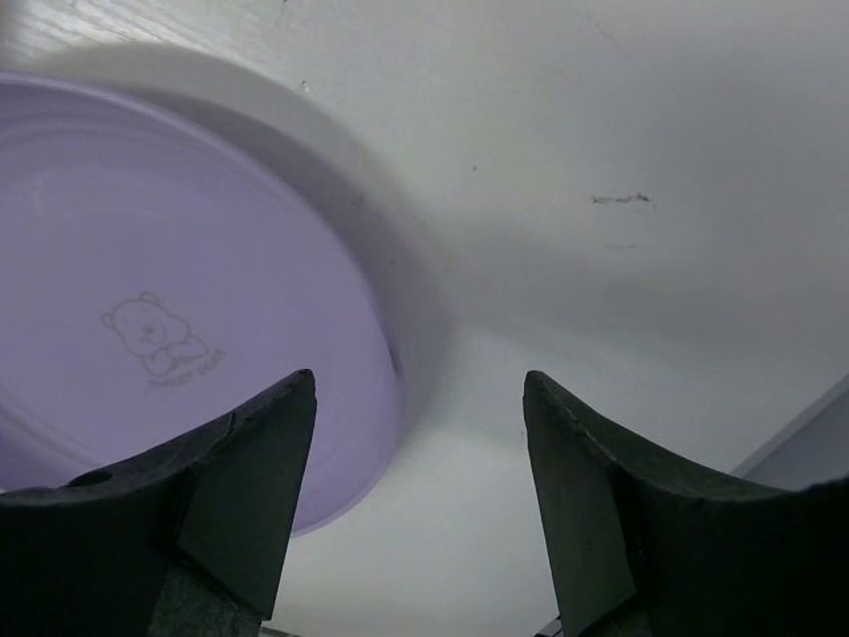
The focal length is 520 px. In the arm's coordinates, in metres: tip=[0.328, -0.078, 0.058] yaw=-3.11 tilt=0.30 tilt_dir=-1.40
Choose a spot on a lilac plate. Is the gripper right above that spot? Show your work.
Lilac plate: at (173, 282)
Spot straight below the gripper: (426, 302)
Error right in the image ≈ -0.090 m
Error up in the image ≈ 0.008 m
Image right, in the arm's axes = (cos(yaw), sin(yaw)) = (cos(-3.11), sin(-3.11)) = (-1.000, -0.032)
Image up, in the arm's axes = (-sin(yaw), cos(yaw)) = (0.032, -1.000)
Move = error right · image right + error up · image up = -0.090 · (-1.000, -0.032) + 0.008 · (0.032, -1.000) = (0.090, -0.005) m
Goal = tip + move = (0.328, -0.078) + (0.090, -0.005) = (0.418, -0.083) m
Length of the move = √(0.090² + (-0.005)²) = 0.090 m
Lined up (within 0.02 m)? 0.090 ≥ 0.02, so no
